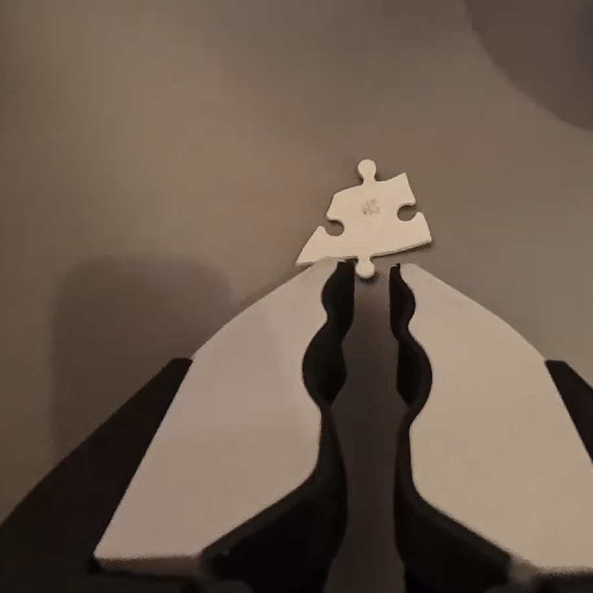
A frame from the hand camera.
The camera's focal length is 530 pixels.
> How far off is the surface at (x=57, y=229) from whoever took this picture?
The surface at (x=57, y=229) sits about 17.6 centimeters away.
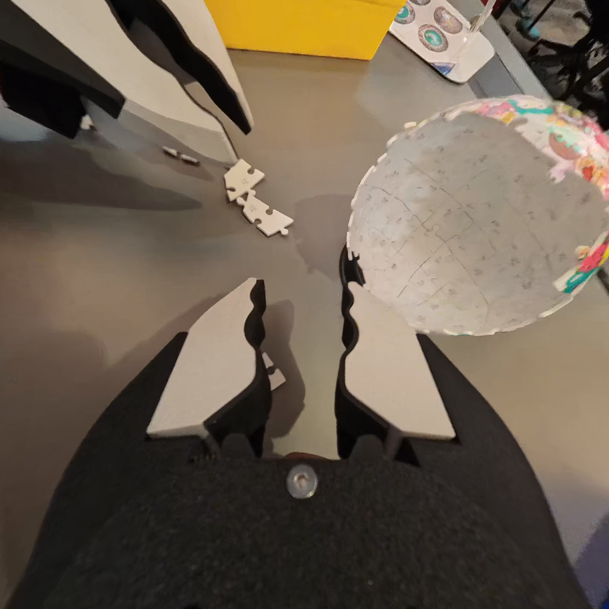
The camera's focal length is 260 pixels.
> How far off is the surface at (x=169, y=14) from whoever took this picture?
The surface at (x=169, y=14) sits about 10.8 centimeters away.
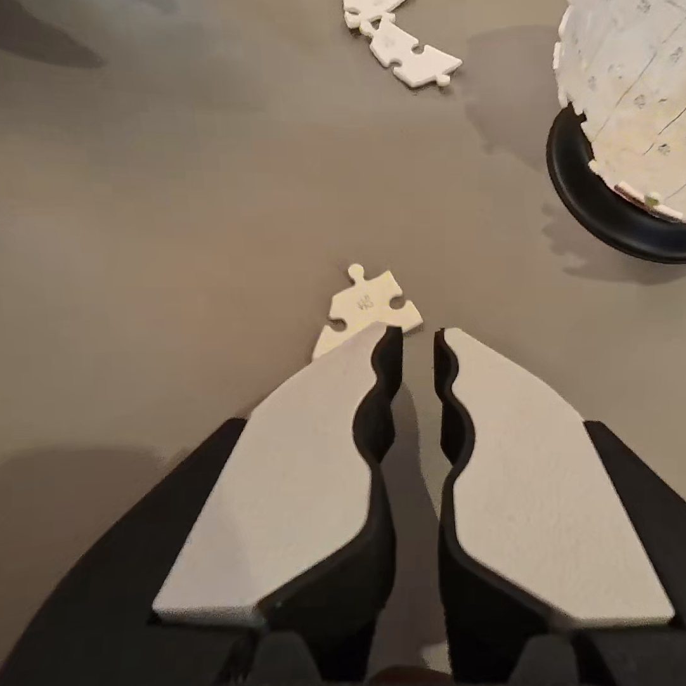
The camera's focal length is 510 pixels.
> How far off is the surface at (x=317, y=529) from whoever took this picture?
The surface at (x=317, y=529) sits about 7.2 centimeters away.
